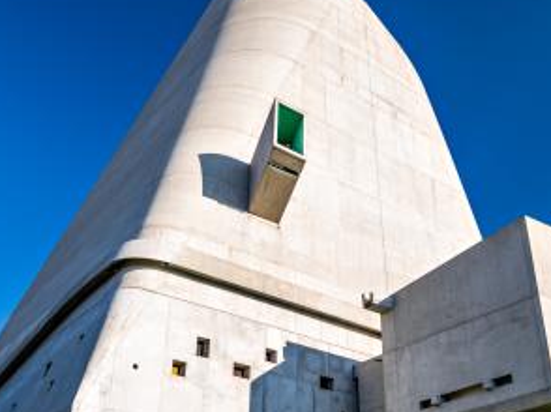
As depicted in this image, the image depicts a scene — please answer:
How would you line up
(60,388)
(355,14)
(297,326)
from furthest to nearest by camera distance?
(355,14) > (297,326) > (60,388)

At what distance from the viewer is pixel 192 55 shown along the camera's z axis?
40985 mm

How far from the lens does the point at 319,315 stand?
1080 inches

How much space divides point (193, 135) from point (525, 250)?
50.3 ft

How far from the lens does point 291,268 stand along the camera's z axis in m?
28.2

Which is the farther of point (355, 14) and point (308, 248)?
point (355, 14)

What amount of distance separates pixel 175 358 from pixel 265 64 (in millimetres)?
17872

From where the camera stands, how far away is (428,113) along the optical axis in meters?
43.1

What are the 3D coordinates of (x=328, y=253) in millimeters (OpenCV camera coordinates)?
(2346, 2073, 30012)

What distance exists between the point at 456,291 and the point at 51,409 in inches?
527

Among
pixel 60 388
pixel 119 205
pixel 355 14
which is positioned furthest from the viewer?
pixel 355 14

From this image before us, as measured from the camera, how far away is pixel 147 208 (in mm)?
27133

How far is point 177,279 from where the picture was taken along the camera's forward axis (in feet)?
80.6

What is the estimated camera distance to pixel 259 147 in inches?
1128

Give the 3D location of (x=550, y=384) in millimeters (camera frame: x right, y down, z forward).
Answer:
(7426, 4826, 18292)

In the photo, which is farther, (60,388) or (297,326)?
(297,326)

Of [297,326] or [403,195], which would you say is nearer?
[297,326]

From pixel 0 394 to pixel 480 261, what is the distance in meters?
21.6

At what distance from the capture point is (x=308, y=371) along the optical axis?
2570cm

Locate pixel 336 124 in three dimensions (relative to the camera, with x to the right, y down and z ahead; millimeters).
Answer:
(3131, -4104, 35431)

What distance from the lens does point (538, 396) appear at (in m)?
18.4

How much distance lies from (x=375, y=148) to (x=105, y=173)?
16.2 metres

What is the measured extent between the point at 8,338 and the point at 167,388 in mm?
17791
